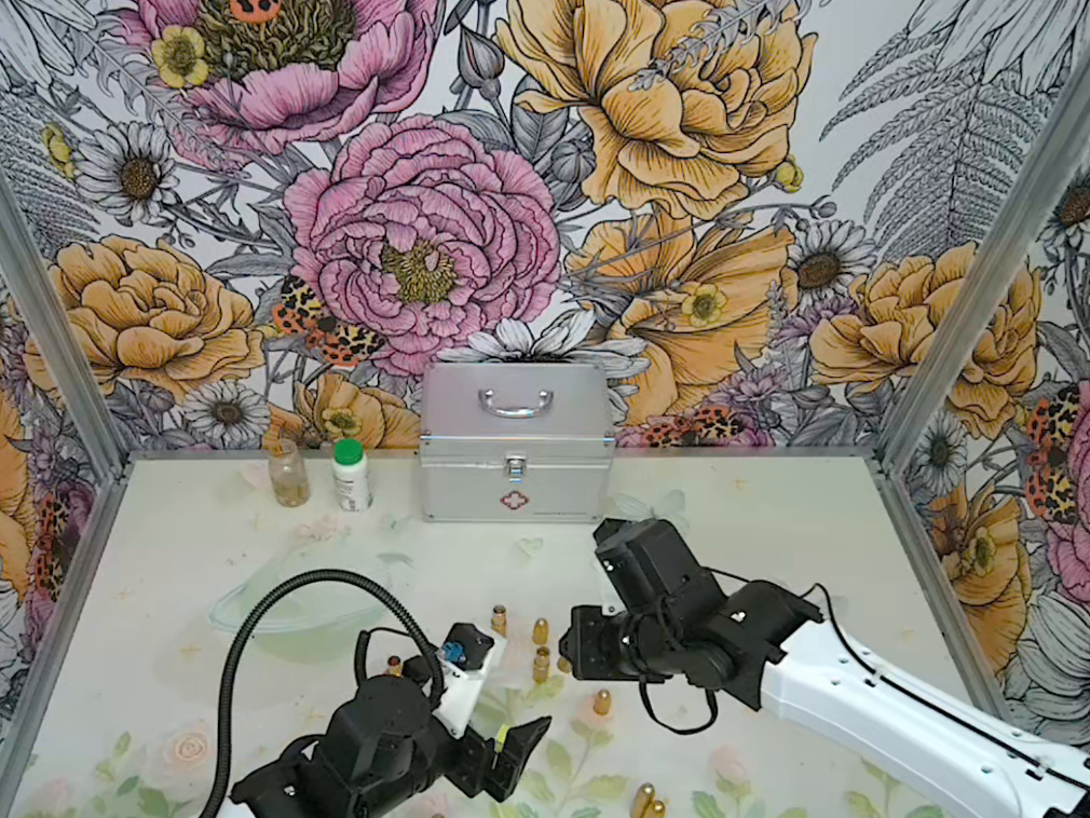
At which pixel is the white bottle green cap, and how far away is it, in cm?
(350, 462), 111.3 cm
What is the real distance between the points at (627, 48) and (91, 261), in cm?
68.3
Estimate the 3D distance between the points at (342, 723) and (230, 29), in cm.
71.0
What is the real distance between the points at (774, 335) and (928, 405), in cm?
27.1
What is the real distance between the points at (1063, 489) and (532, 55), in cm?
76.0
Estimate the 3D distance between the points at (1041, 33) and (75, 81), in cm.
100.4
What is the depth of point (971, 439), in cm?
109.7
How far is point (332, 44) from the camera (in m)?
0.846
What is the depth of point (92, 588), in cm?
109.3
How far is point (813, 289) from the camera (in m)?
1.070
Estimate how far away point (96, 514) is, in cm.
123.5
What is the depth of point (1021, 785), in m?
0.451
